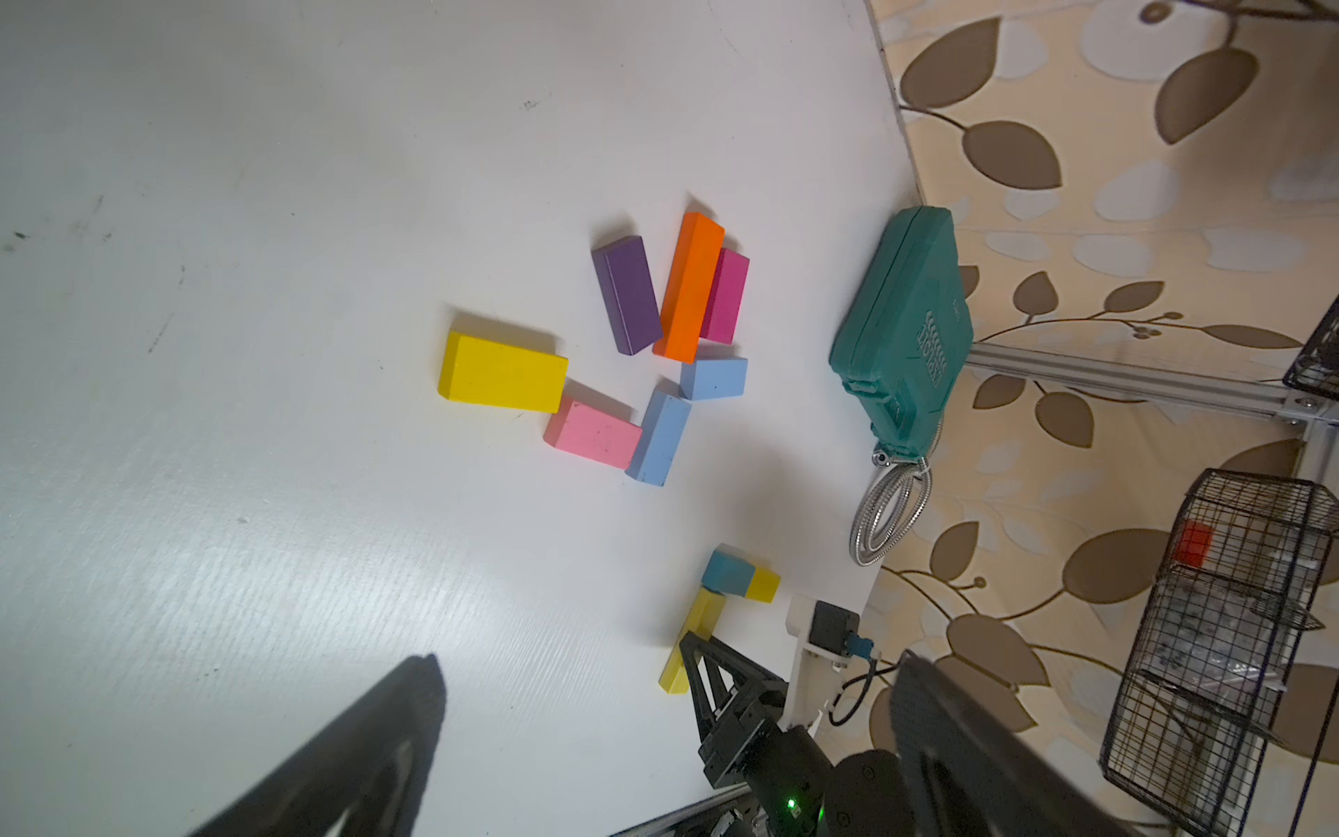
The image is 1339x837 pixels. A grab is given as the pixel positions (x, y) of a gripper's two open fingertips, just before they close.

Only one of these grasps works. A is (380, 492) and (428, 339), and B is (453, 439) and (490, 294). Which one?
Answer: B

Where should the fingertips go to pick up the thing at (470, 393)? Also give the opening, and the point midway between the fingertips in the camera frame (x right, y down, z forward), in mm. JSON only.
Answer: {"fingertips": [[493, 423], [513, 322]], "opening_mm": 51, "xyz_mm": [-87, -21, 244]}

